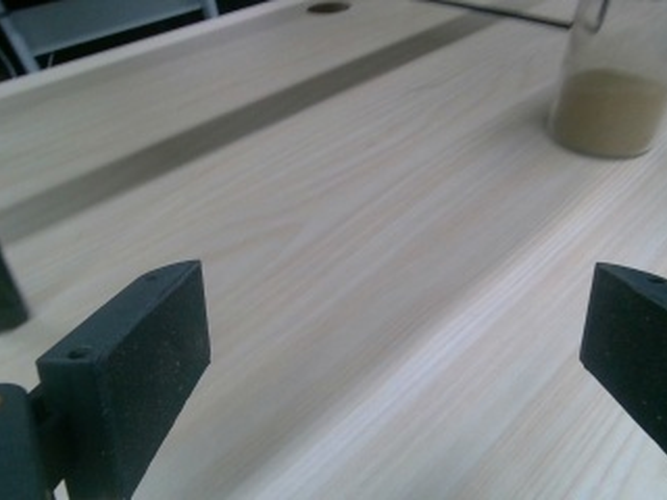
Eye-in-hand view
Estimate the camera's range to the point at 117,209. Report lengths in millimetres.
219 mm
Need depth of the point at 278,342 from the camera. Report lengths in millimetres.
151 mm
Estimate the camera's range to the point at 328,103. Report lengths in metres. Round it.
0.29 m
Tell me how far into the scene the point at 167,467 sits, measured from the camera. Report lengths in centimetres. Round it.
12 cm
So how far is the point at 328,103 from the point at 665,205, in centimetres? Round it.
19 cm
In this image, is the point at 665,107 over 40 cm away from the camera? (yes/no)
no
